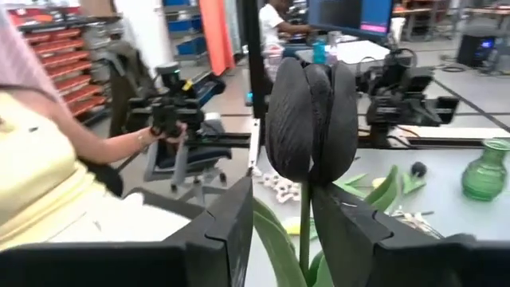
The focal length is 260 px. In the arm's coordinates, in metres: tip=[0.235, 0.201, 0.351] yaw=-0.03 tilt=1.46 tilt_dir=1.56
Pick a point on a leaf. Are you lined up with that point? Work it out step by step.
Leaf: pixel (273, 237)
Where the gripper would land if lowered straight down: (283, 188)
Error right in the picture ≈ -0.006 m
Error up in the picture ≈ 0.000 m
Picture right, in the arm's axes = (cos(yaw), sin(yaw)) = (cos(-0.03), sin(-0.03)) = (1.000, -0.030)
Picture up, in the arm's axes = (-sin(yaw), cos(yaw)) = (0.030, 1.000)
Move = error right × picture right + error up × picture up = -0.006 × (1.000, -0.030) + 0.000 × (0.030, 1.000) = (-0.006, 0.000) m
Target = tip + move = (0.235, 0.201) + (-0.006, 0.000) = (0.229, 0.201) m
Length of the move = √((-0.006)² + 0.000²) = 0.006 m
Lined up (within 0.02 m)? 0.006 < 0.02, so yes
